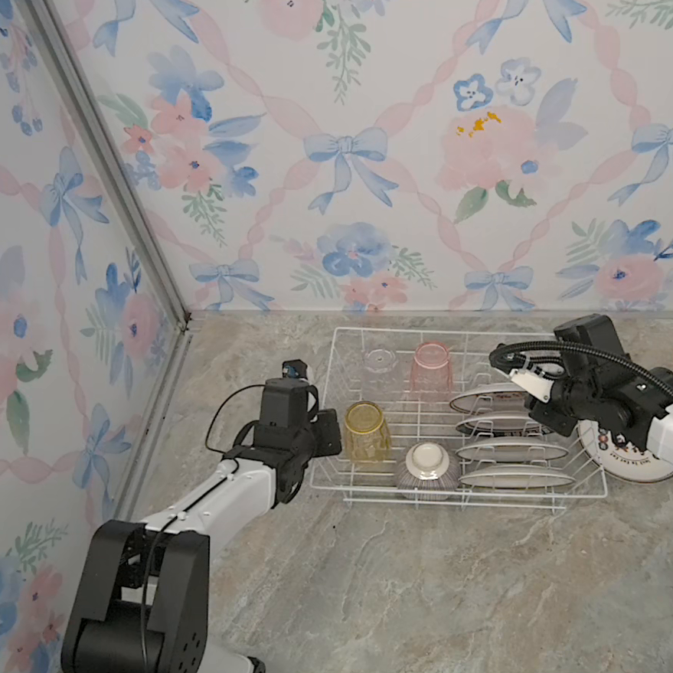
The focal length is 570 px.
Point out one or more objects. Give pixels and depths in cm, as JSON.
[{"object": "clear glass cup", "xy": [381, 358], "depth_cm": 101.8}, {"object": "yellow glass cup", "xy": [369, 434], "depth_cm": 91.7}, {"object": "pink glass cup", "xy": [434, 379], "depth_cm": 101.8}]
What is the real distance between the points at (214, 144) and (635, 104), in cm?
69.8
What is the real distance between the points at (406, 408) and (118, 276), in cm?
57.5
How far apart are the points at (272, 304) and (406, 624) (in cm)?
72.9
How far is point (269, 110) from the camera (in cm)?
93.2
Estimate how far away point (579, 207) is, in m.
1.064
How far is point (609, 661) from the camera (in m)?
0.806
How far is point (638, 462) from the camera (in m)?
1.000
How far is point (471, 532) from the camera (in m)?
0.926
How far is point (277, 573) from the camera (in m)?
0.881
